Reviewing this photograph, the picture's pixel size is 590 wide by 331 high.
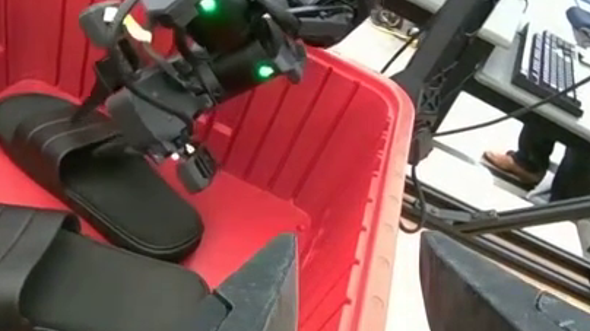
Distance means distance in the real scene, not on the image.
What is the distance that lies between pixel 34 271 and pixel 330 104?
31.4cm

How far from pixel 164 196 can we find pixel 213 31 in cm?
21.1

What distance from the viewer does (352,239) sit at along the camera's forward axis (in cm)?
33.8

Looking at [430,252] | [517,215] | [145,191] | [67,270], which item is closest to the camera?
[430,252]

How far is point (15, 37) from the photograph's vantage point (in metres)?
0.53

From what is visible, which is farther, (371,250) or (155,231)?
(155,231)

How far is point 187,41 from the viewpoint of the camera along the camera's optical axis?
384mm

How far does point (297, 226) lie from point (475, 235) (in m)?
0.26

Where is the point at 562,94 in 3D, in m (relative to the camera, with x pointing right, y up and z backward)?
(0.561, 0.150, -0.960)

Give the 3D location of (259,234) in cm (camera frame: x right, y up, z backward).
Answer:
(-4.0, -7.8, -54.0)

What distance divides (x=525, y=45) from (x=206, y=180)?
981 millimetres

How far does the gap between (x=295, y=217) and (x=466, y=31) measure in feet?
0.97

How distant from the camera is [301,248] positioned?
1.760ft

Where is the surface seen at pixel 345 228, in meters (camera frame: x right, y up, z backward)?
(0.041, -0.051, -0.384)

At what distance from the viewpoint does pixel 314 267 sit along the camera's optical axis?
0.43 m

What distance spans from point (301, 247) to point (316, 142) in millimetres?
121

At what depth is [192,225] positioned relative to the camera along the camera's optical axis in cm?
48.9

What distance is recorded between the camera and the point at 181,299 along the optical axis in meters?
0.43

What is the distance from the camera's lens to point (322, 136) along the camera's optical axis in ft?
1.73

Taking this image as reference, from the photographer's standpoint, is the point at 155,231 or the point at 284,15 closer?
the point at 284,15

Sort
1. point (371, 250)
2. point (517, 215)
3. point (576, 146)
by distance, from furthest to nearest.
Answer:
1. point (576, 146)
2. point (517, 215)
3. point (371, 250)

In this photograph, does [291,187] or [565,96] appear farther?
[565,96]

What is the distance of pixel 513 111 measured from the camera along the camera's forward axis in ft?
3.27
